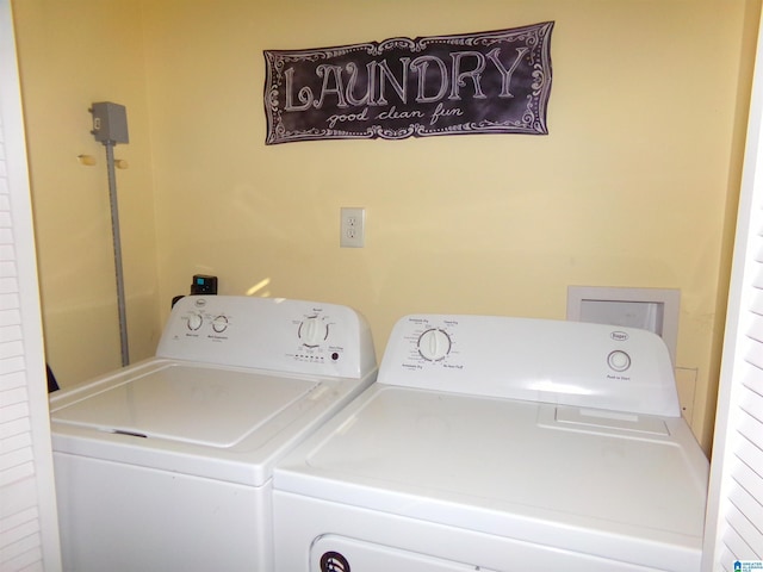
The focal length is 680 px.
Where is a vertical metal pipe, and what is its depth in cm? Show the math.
Position in the image: (116, 246)
Edge pixels: (109, 141), (125, 365)
Span in the image = √((125 - 109)² + (365 - 141)²) = 225 px
Real span ≈ 67.6 cm
Distance from the camera = focal length × real span / span in the image = 680 × 67.6 / 225 = 204.3 cm
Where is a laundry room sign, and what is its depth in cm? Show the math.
Position in the image: (410, 86)
Edge pixels: (265, 98), (549, 76)
Span in the image = √((549 - 265)² + (98 - 76)²) = 285 px
Real span ≈ 79.0 cm
Distance from the camera = focal length × real span / span in the image = 680 × 79.0 / 285 = 188.5 cm
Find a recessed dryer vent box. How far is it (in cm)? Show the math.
Position in the image: (628, 310)
Edge pixels: (568, 297), (677, 319)
Span in the image = √((677 - 568)² + (319 - 297)²) = 111 px
Real span ≈ 29.9 cm
Distance from the camera = focal length × real span / span in the image = 680 × 29.9 / 111 = 183.2 cm
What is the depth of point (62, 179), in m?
1.834
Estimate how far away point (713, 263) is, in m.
1.725
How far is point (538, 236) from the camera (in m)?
1.851
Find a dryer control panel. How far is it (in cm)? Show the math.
Position in the image: (533, 362)
Edge pixels: (388, 346), (674, 379)
Span in the image = √((674 - 388)² + (379 - 346)²) = 288 px
Real span ≈ 67.5 cm
Distance from the camera = focal length × real span / span in the image = 680 × 67.5 / 288 = 159.4 cm
